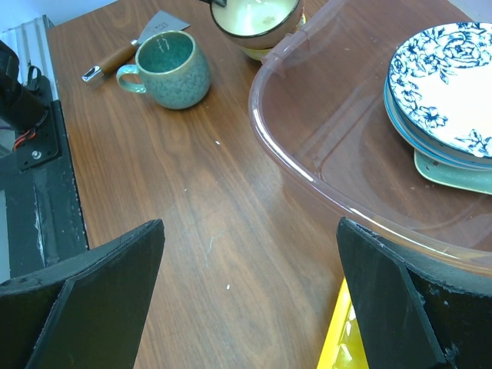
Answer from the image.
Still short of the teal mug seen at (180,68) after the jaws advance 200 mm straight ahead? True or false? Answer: true
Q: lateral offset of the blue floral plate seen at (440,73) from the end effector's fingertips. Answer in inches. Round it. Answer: 9 in right or so.
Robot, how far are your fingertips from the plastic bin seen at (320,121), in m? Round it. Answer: It's 0.35 m.
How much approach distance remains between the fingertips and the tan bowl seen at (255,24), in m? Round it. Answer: Roughly 0.40 m.
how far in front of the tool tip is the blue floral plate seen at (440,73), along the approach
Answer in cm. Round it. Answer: Around 28 cm to go.
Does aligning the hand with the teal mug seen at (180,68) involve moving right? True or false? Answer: false
